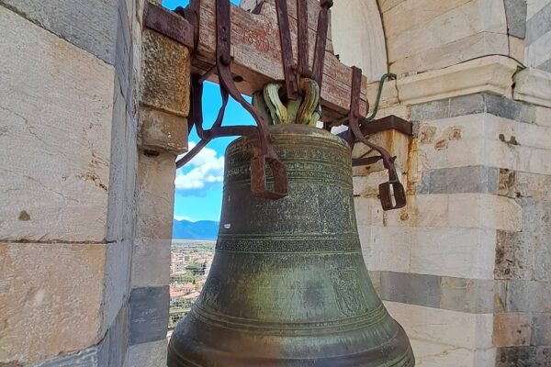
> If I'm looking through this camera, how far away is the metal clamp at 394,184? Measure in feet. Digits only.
8.1
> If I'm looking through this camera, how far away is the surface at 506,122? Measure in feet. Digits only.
10.0
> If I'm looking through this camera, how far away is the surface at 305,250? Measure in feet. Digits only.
6.0
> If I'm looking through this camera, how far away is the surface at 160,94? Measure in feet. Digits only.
6.4
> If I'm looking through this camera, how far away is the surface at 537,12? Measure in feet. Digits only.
10.2
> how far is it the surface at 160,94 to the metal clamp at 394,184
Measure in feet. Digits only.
4.0
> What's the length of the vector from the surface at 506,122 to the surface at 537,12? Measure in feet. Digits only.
2.4
